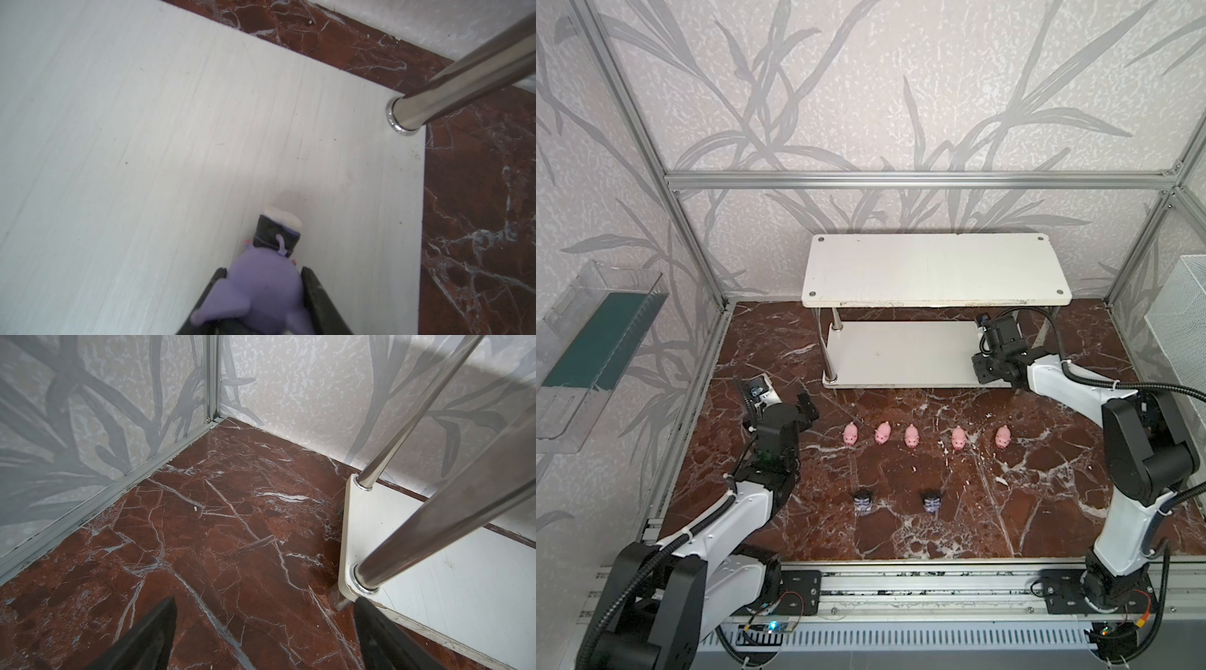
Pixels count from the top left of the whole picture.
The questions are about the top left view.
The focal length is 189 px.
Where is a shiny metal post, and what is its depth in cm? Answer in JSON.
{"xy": [435, 95], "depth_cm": 12.0}
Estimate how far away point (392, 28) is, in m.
0.28
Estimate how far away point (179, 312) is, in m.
0.10
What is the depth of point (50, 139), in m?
0.10
